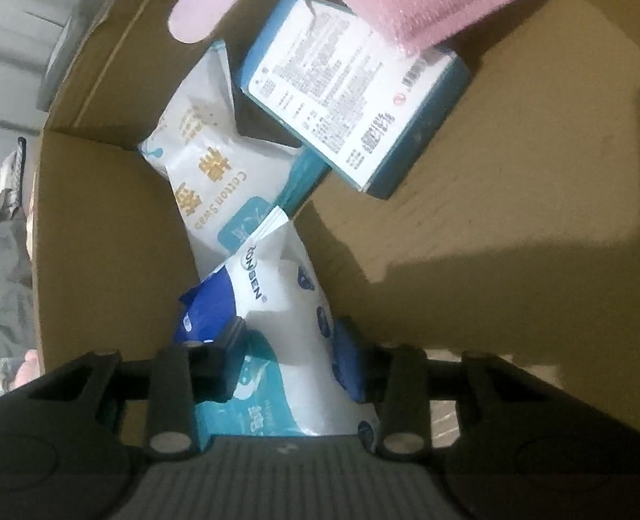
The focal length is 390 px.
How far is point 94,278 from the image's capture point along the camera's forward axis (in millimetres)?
191

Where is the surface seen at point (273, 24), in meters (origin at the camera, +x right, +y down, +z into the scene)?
(-0.025, -0.140, 0.205)

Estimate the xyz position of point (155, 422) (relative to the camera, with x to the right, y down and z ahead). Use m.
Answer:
(-0.028, 0.029, 0.062)

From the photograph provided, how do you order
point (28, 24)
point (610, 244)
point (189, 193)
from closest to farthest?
1. point (610, 244)
2. point (189, 193)
3. point (28, 24)

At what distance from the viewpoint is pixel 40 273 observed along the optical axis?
0.170m

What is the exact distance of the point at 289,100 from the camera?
0.630 ft

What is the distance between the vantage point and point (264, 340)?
13.3 cm

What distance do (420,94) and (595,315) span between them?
10.9cm

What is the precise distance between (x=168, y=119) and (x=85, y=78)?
0.063 meters

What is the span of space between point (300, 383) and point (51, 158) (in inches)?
8.23

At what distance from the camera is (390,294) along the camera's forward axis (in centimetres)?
16.4

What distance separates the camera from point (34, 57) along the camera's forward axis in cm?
175.9

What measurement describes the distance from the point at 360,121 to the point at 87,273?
0.530 feet

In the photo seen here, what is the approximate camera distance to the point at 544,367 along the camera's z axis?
0.123 m

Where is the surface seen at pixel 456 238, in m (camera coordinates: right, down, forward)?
(0.053, -0.008, 0.147)

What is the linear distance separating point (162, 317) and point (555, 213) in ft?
0.647

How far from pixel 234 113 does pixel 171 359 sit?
164 millimetres

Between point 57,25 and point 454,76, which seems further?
point 57,25

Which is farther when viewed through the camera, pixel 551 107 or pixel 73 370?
pixel 551 107

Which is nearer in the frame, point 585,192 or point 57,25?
point 585,192

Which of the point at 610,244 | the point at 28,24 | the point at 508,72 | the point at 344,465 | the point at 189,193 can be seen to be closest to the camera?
the point at 344,465

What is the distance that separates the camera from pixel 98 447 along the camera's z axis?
0.051m

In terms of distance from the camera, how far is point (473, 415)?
7.2cm
